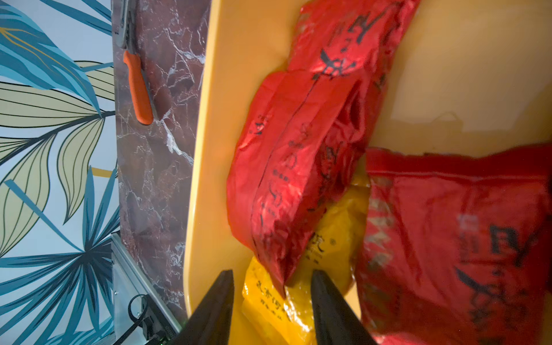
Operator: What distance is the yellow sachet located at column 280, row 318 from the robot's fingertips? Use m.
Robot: 0.029
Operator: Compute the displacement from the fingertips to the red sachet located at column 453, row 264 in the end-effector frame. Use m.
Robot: 0.064 to the right, 0.029 up, 0.015 back
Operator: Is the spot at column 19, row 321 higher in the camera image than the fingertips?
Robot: no
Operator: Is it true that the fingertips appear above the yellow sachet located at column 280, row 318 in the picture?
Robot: yes
